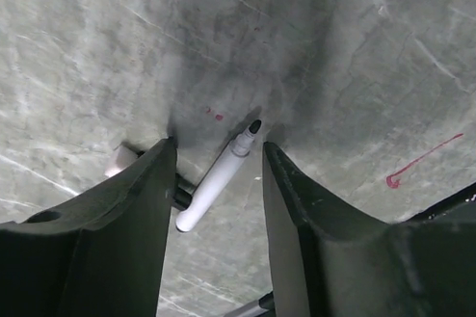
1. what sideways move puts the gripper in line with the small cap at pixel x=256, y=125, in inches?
Close to 0.5 inches to the right.
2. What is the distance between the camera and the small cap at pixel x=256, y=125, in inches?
It's about 5.4 inches away.
